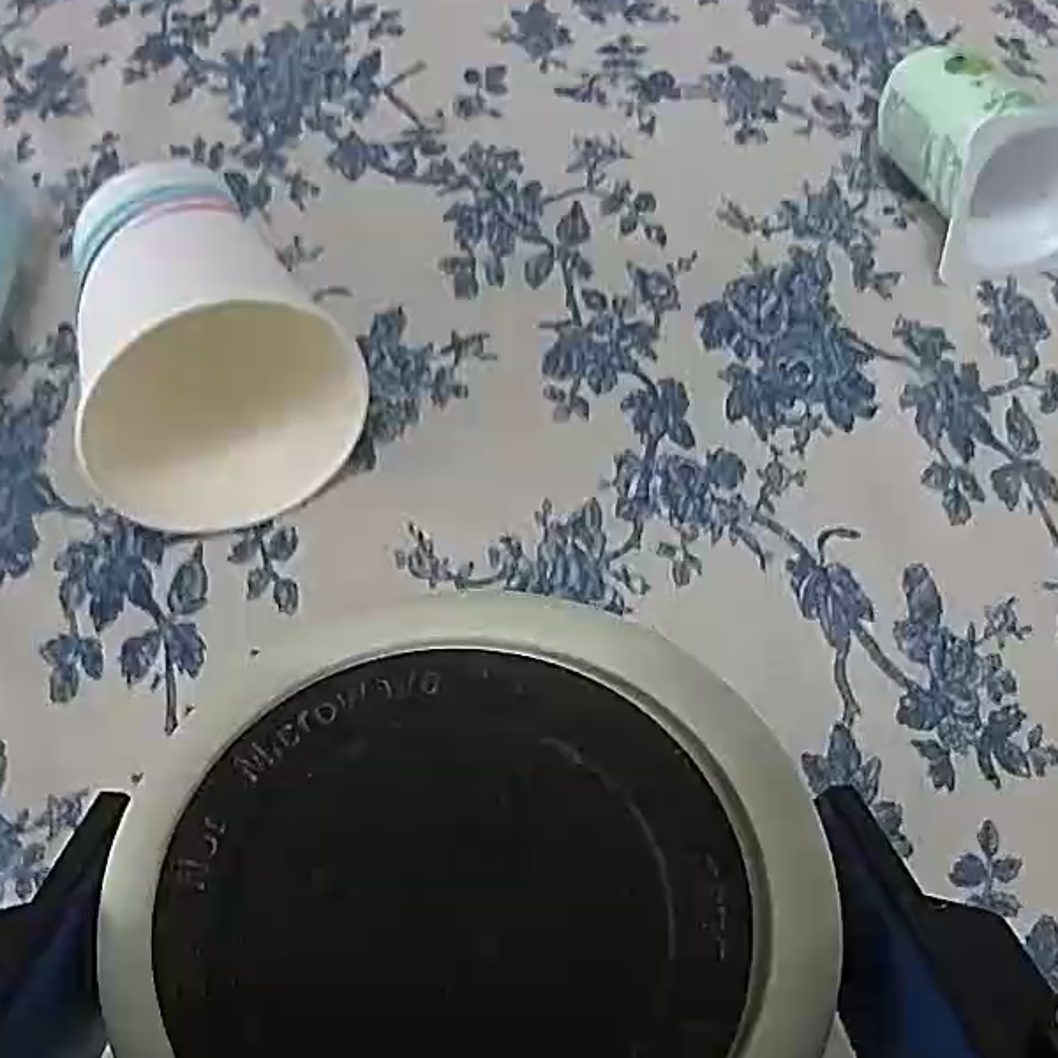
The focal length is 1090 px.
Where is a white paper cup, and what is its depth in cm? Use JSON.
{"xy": [203, 369], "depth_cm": 23.9}
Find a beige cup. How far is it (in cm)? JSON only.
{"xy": [468, 951], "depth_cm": 8.8}
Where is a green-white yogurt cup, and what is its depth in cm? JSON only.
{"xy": [1005, 157], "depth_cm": 28.4}
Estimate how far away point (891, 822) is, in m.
0.228
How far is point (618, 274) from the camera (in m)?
0.319
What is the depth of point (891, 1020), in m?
0.085
